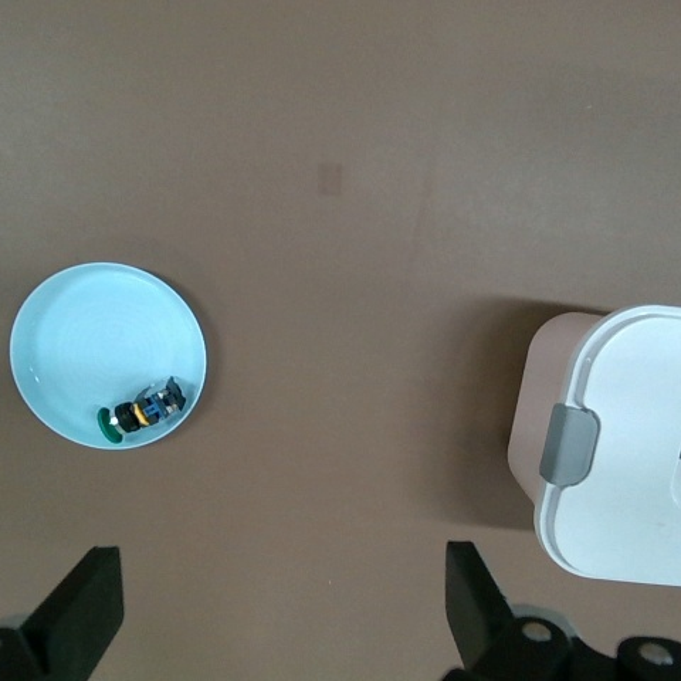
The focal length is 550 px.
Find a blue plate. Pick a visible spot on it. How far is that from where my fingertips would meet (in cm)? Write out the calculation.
Where the fingertips would meet: at (287, 554), depth ≈ 16.4 cm
Blue plate: at (101, 332), depth ≈ 54.0 cm
Forward = object depth − fingertip depth = 54.0 − 16.4 = 37.6 cm
Right of the fingertips ≈ -20.7 cm
Down from the fingertips ≈ -7.6 cm
Straight-line distance = √(forward² + right² + down²) = √(37.6² + (-20.7)² + (-7.6)²) = 43.6 cm
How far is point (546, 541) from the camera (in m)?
0.455
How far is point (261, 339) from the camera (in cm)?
55.3
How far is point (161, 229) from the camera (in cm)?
52.6
